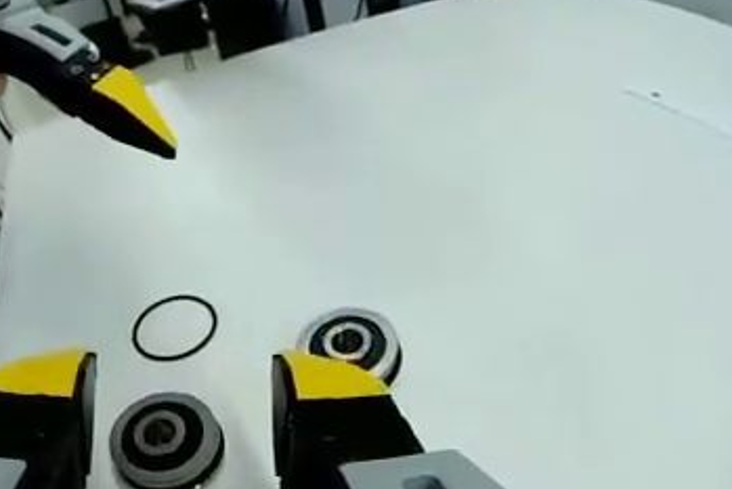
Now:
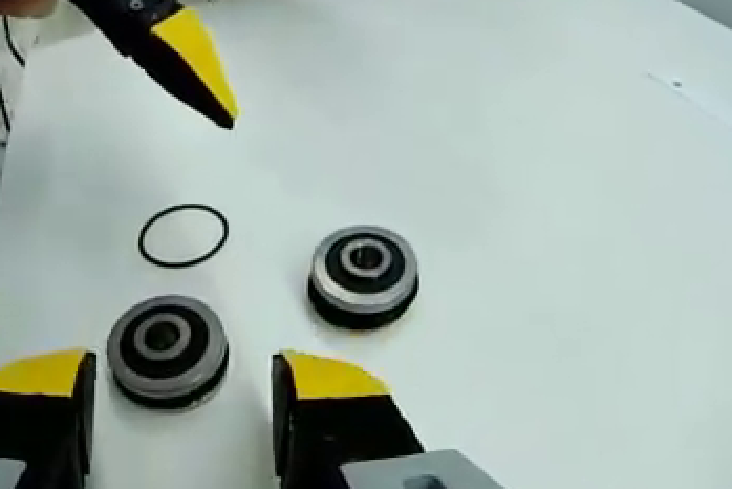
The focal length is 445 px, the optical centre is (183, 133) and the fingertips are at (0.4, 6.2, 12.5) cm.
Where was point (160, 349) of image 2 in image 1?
[158, 444]
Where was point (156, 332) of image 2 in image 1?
[153, 429]
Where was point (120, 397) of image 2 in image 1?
[125, 486]
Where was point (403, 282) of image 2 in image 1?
[386, 359]
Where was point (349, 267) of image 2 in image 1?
[331, 352]
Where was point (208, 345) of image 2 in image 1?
[203, 438]
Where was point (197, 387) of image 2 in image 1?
[195, 476]
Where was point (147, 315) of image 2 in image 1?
[145, 413]
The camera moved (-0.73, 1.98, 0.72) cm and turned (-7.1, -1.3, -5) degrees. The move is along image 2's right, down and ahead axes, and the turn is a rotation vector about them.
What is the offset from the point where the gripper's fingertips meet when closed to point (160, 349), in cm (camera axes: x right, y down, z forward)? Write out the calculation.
Match in image 1: (158, 444)
Lens distortion: too large to triangulate
Depth by eye ≈ 13.6 cm
Right of the camera ≈ -0.8 cm
Down from the camera ≈ 7.2 cm
From the fingertips = (right, down, depth) − fingertips = (-0.8, 7.2, 13.6) − (0.4, 6.2, 12.5) = (-1.2, 1.0, 1.1) cm
Between the fingers? maybe
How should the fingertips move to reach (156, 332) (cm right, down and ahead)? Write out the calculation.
Match in image 1: (153, 429)
Lens distortion: too large to triangulate
Depth by eye ≈ 14.3 cm
Right of the camera ≈ -0.9 cm
Down from the camera ≈ 6.9 cm
From the fingertips = (right, down, depth) − fingertips = (-0.9, 6.9, 14.3) − (0.4, 6.2, 12.5) = (-1.3, 0.7, 1.8) cm
Between the fingers? no
